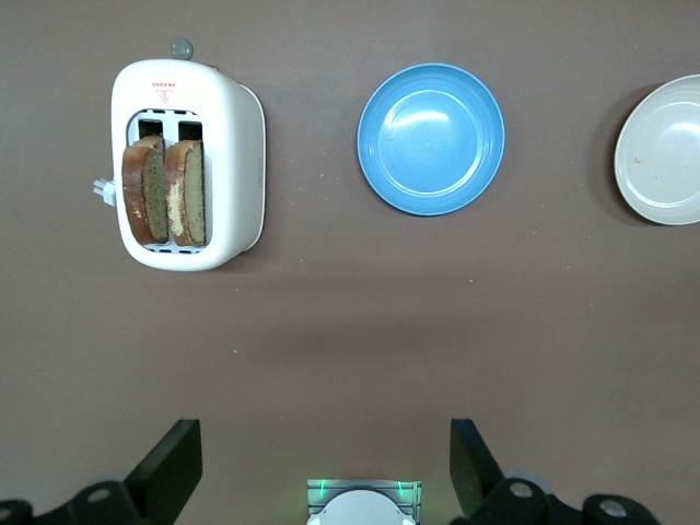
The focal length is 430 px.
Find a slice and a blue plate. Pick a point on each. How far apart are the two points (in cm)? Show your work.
Slice: pixel (183, 158), depth ≈ 39.9 cm
Blue plate: pixel (431, 133), depth ≈ 58.5 cm
Difference across the image ≈ 28.0 cm
Depth difference = 58.5 − 39.9 = 18.6 cm
Total distance = √(difference across the image² + depth difference²) = √(28.0² + 18.6²) = 33.6 cm
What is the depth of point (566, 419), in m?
0.695
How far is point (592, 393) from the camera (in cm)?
68.4
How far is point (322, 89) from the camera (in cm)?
57.8
